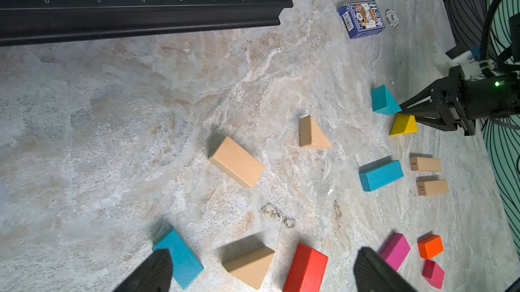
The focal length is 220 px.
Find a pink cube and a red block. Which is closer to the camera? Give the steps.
Pink cube: pixel (394, 253), depth ~ 33.8 cm
Red block: pixel (307, 272), depth ~ 25.8 cm
Compare the depths: 25.8 < 33.8
Answer: red block
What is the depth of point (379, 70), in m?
0.43
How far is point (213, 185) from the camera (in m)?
0.26
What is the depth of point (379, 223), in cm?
35.6
